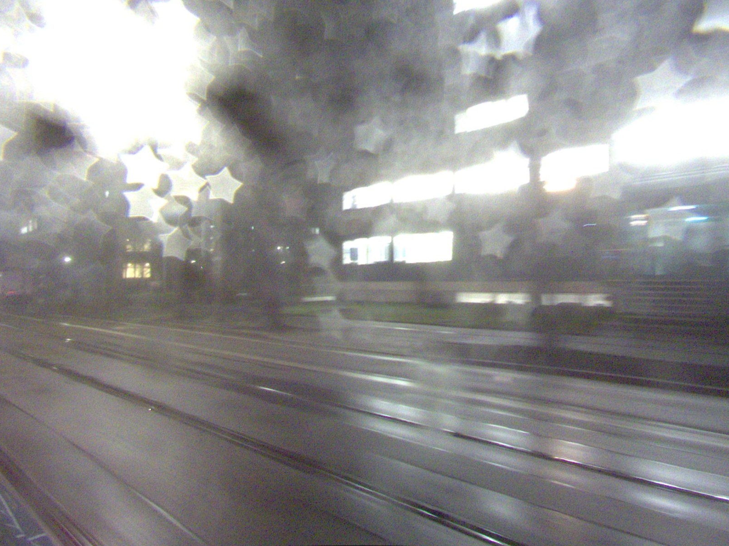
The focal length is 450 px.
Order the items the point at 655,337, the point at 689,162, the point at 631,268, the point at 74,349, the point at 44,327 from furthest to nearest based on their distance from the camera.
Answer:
1. the point at 631,268
2. the point at 689,162
3. the point at 44,327
4. the point at 655,337
5. the point at 74,349

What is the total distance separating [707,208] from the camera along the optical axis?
1548 centimetres

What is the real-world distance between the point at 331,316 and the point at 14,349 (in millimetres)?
9859

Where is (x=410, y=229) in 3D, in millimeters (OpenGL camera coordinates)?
(2544, 2376, -25304)

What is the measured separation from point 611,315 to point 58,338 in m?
15.8

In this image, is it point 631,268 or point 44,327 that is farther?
point 631,268

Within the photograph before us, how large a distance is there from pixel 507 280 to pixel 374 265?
27.5 feet

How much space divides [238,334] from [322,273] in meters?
23.3

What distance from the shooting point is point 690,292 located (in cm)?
1575

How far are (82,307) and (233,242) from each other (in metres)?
34.9

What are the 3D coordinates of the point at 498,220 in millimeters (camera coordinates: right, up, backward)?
(6460, 2470, -21969)

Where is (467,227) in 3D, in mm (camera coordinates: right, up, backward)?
(5257, 2263, -23249)

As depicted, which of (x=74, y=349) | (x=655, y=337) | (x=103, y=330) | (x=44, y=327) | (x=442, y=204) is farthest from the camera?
(x=442, y=204)

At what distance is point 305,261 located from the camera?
112ft

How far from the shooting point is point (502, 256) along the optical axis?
2205 cm

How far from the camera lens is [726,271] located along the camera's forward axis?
1514 cm

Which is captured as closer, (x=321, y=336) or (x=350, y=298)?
(x=321, y=336)

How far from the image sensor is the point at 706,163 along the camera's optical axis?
1538 cm

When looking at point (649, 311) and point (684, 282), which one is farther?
point (649, 311)

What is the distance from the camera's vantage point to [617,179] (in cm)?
1709

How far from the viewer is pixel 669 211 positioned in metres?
16.2

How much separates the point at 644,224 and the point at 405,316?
932 centimetres

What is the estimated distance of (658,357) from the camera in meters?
7.63
